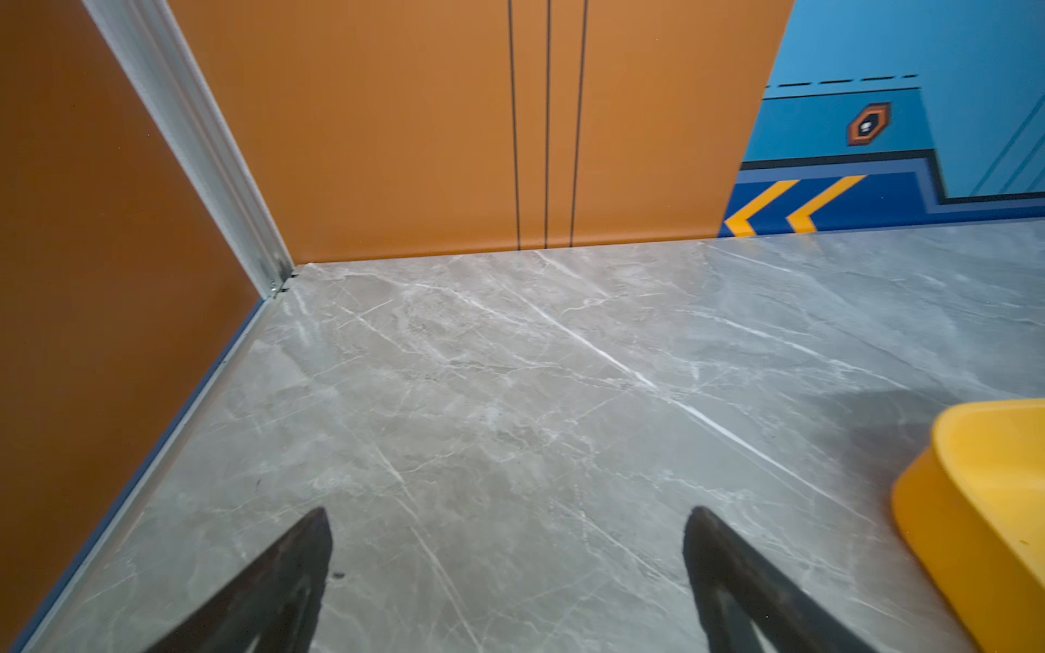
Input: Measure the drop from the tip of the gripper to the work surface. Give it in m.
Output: 0.16 metres.
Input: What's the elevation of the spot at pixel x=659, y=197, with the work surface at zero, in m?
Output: 0.05 metres.
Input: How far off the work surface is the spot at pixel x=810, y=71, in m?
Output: 0.17 metres.
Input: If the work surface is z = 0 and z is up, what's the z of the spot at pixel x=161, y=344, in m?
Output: 0.04 metres.
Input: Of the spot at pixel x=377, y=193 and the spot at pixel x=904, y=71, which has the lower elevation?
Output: The spot at pixel x=377, y=193.
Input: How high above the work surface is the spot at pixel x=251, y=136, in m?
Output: 0.15 metres.
